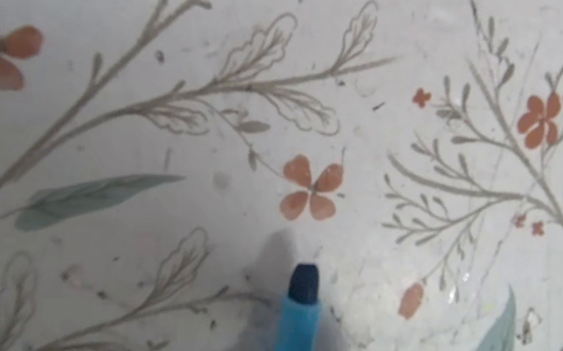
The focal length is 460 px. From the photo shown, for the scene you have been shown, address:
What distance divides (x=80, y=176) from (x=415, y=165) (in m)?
0.069

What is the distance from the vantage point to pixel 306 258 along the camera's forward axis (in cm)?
9.9

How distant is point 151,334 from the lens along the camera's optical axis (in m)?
0.094

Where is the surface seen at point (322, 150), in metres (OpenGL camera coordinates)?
(0.008, 0.005, -0.095)

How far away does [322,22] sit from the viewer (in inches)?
3.55

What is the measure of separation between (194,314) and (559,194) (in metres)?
0.091

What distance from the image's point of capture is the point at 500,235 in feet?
0.360

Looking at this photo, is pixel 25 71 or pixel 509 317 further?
pixel 509 317

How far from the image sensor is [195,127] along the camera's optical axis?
8.9 centimetres

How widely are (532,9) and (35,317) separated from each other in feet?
0.393

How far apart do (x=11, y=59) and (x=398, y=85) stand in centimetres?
7.3

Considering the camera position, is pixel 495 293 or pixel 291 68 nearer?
pixel 291 68

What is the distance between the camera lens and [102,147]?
8.5 cm

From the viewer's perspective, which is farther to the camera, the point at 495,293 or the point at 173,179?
the point at 495,293

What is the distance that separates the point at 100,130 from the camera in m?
0.085

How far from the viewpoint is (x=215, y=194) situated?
9.2cm

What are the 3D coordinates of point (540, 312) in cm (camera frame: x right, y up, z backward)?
(6.7, -3.3, -11.7)

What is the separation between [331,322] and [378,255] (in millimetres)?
18

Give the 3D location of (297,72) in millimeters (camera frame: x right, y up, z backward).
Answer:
(3, 20, -91)

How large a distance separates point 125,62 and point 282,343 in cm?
6.0

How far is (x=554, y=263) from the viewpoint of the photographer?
115 mm
